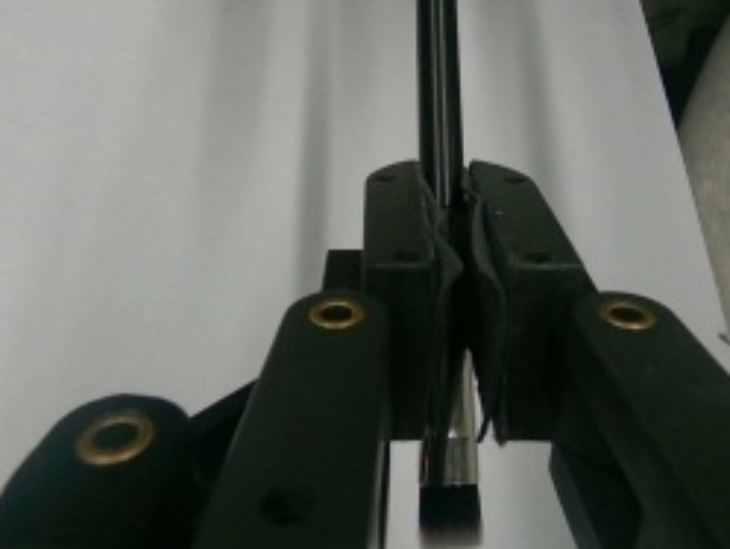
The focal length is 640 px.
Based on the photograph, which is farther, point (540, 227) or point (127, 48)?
point (127, 48)

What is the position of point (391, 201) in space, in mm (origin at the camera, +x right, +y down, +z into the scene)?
(4, -11, 97)

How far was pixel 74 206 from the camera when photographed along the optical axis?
19.2cm

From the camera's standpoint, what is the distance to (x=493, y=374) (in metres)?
0.09

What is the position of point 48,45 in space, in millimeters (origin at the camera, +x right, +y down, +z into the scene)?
(-109, -79, 219)

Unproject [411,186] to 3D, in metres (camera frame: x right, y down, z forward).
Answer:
(0.008, -0.014, 0.100)

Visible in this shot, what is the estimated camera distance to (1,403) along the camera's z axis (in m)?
0.17

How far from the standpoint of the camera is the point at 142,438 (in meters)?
0.06

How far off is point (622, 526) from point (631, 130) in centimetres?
16.4

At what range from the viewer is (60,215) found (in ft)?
0.63

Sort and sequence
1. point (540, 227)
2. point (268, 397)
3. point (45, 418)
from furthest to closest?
point (45, 418), point (540, 227), point (268, 397)

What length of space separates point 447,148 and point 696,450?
2.48 inches

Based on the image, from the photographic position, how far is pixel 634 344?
0.225ft

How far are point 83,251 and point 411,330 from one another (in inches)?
5.33

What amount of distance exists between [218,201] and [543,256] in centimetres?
13.1

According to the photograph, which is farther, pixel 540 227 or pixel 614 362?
pixel 540 227

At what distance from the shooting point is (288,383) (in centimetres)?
6.6

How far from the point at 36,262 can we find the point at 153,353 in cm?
4.6

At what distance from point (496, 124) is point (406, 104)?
31 millimetres

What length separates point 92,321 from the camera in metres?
0.18

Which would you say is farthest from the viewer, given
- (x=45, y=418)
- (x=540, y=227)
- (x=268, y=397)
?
(x=45, y=418)

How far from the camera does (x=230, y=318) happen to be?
6.98 inches
